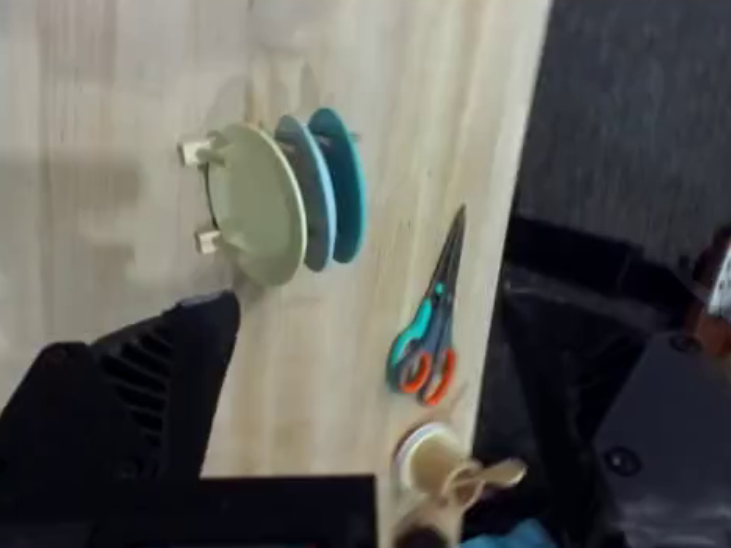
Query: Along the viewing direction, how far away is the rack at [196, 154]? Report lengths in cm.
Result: approximately 41.1 cm
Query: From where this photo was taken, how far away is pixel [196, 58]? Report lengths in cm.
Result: approximately 40.6 cm
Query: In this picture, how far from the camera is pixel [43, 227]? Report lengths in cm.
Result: approximately 38.4 cm
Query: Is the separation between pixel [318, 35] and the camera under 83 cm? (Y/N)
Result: Y
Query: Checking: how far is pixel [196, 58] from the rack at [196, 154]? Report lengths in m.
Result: approximately 0.067 m
